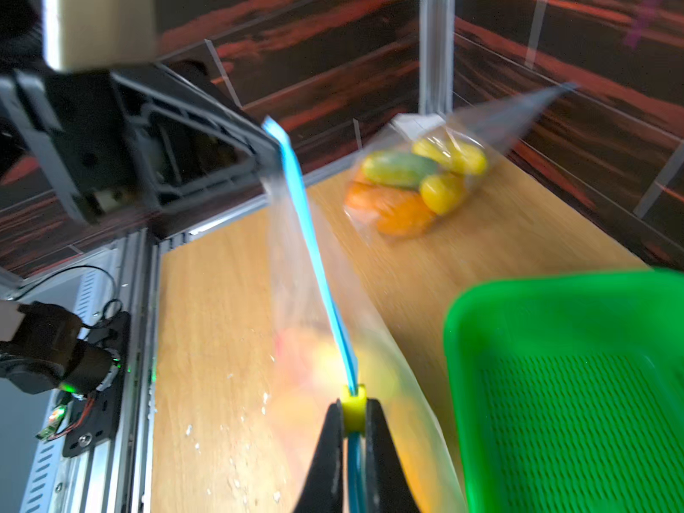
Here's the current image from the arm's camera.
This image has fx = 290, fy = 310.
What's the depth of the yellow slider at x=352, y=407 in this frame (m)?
Approx. 0.090 metres

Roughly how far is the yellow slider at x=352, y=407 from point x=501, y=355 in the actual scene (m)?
Approx. 0.328 metres

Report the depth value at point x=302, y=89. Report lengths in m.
Approx. 0.578 metres

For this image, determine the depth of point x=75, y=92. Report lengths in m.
Approx. 0.121 metres

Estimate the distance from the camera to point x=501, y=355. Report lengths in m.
Approx. 0.348 metres

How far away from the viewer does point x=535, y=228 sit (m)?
Approx. 0.447 metres

